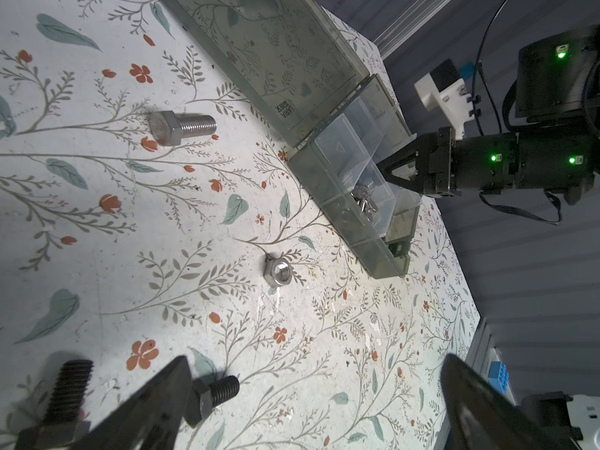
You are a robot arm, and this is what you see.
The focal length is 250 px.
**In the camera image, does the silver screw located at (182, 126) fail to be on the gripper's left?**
No.

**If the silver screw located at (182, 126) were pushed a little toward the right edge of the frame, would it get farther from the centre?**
No.

